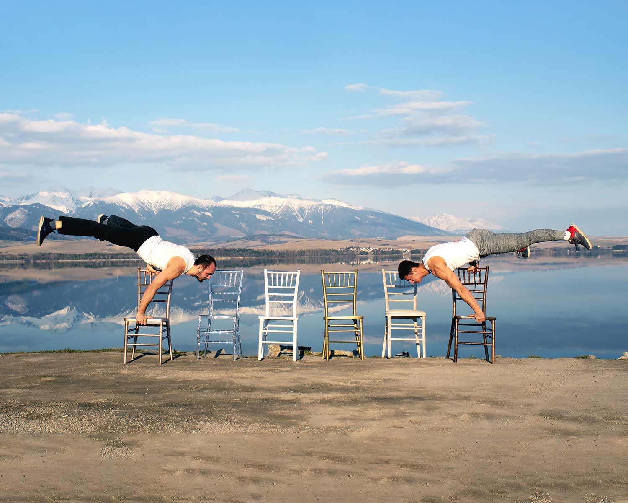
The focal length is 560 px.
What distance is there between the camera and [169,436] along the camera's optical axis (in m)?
4.62

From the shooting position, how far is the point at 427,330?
68.9 ft

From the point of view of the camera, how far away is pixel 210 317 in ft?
29.9

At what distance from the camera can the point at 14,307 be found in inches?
1271

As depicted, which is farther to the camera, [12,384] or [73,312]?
[73,312]

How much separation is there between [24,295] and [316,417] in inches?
1541

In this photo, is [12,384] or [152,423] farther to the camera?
[12,384]

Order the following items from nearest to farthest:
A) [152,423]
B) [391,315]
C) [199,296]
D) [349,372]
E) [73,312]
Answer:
[152,423] < [349,372] < [391,315] < [73,312] < [199,296]

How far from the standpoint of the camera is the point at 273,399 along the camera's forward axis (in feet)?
19.1

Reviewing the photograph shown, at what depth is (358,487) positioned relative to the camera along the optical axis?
369 cm

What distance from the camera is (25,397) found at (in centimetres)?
598

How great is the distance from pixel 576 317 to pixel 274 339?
46.0ft

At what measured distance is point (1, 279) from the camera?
5600cm

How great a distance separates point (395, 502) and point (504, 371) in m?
4.33

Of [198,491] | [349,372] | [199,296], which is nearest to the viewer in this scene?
[198,491]

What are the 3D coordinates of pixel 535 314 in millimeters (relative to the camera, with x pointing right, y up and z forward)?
(9770, -2782, 24891)

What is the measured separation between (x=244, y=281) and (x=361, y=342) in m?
41.3

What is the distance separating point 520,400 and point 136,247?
4.90 m

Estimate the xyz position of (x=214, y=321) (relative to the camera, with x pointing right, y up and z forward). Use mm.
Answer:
(-3664, -2579, 20859)

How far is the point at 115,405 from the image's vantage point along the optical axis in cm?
559

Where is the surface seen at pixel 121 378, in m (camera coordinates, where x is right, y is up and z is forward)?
(-2.38, -1.57, 6.96)

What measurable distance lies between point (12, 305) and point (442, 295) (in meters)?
25.8

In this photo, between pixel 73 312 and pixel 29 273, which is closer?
pixel 73 312
